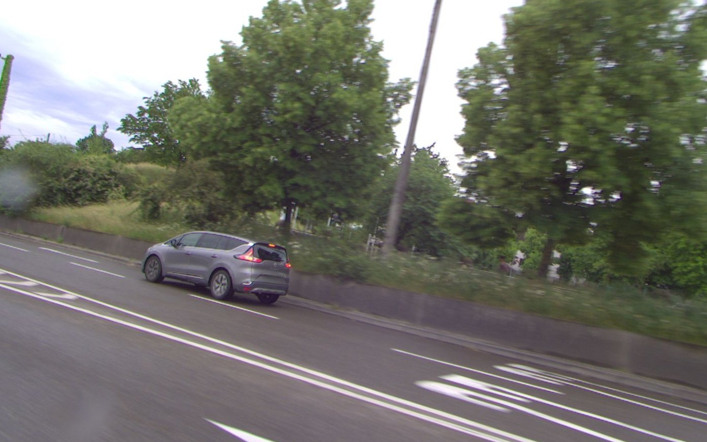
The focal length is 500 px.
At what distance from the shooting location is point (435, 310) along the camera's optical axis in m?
13.0

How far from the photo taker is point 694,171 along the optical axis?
35.7ft

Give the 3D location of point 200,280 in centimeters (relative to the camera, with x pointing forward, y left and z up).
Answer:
(1307, 396, -149)

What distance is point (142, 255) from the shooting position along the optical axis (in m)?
20.9

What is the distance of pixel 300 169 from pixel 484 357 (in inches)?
393

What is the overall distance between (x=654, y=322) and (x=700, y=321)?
97 centimetres

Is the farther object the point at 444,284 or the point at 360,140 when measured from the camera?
the point at 360,140

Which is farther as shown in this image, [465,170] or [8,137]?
[8,137]

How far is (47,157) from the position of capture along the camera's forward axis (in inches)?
1100

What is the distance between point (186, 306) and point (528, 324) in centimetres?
768

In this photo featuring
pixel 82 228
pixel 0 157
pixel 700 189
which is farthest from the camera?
pixel 0 157

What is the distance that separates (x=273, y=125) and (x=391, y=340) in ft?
29.7

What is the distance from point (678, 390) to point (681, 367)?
2.42 feet

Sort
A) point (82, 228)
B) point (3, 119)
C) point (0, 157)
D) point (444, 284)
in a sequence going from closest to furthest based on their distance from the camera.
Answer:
point (444, 284)
point (82, 228)
point (0, 157)
point (3, 119)

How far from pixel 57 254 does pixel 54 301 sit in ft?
40.1

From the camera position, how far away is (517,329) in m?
11.6

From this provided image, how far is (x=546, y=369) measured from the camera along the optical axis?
392 inches

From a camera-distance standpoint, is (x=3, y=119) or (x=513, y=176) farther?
(x=3, y=119)

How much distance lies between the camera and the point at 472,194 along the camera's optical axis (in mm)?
14518

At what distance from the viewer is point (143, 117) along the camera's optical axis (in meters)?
49.7

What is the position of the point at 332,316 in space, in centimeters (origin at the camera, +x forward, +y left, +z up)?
(1340, 56, -248)

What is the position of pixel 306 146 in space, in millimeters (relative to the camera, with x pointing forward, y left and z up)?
(16764, 1541, 2347)

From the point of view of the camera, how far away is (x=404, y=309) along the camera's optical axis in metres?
13.5
